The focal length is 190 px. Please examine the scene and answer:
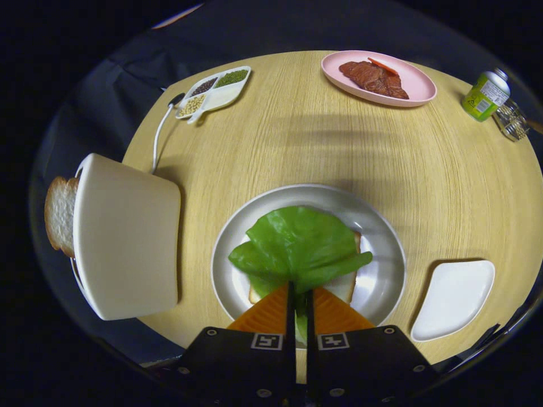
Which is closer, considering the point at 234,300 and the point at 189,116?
the point at 234,300

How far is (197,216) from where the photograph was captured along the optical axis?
0.25 m

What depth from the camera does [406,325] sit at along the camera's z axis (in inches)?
5.07

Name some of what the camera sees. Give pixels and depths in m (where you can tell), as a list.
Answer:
- green bottle (486, 95)
- white toaster (126, 237)
- leafy greens (298, 246)
- glass jar (512, 120)
- white tray (453, 299)
- round grey plate (380, 237): 0.157 m

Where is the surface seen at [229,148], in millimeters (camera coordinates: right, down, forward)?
(-65, -95, 266)

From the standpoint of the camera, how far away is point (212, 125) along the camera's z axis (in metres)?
0.30

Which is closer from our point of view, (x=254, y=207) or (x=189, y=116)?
(x=254, y=207)

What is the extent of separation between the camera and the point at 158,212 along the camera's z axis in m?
0.21

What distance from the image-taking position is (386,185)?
0.18 m

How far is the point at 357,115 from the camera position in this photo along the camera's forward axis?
21.9 centimetres

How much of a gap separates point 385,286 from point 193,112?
443 mm

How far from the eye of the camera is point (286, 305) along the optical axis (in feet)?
0.34

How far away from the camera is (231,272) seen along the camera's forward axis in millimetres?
208

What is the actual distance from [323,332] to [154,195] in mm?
235

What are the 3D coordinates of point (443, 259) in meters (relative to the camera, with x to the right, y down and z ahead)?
(0.199, 0.075, 0.137)

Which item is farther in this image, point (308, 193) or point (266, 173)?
point (266, 173)

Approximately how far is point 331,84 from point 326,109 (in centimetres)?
8.3

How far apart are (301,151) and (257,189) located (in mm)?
78
